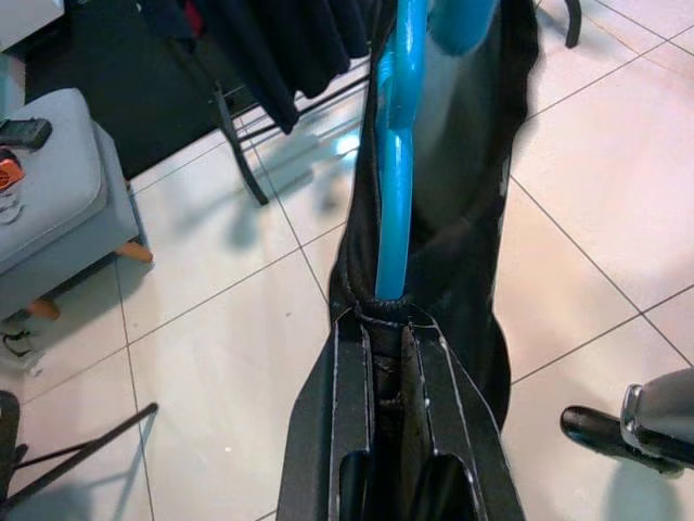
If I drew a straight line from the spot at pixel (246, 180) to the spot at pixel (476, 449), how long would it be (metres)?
About 1.186 metres.
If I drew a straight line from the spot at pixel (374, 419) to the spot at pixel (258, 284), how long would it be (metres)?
About 1.069 metres.
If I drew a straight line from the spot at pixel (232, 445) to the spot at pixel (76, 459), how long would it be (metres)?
About 0.292 metres.
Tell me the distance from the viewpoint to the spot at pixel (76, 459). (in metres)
About 0.806 metres.
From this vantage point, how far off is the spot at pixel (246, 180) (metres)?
About 1.190 metres.
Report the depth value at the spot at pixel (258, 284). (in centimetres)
About 112.0 centimetres.
